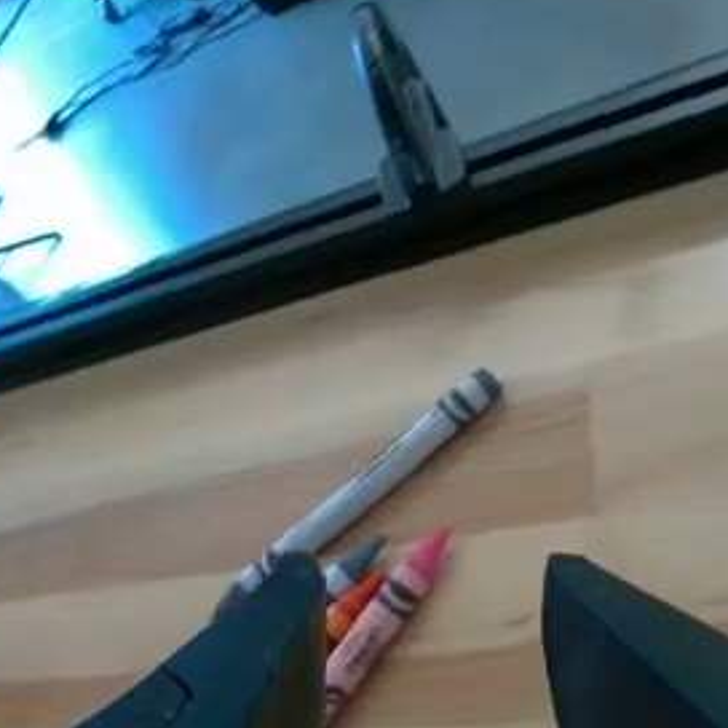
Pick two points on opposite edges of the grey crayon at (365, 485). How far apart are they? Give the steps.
True size ≈ 8.2 cm
Opposite edges: (244, 589), (493, 378)
Apparent size = sqrt((493 - 244)^2 + (589 - 378)^2) = 326 px
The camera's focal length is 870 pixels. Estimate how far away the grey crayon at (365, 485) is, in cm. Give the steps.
Distance from the camera = focal length * true size / apparent size = 870 * 8.2 / 326 = 21.9 cm
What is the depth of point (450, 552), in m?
0.202
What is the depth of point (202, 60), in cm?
290.2
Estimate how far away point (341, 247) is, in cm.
26.7
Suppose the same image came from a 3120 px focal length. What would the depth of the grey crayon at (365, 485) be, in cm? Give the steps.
Distance from the camera = focal length * true size / apparent size = 3120 * 8.2 / 326 = 78.5 cm
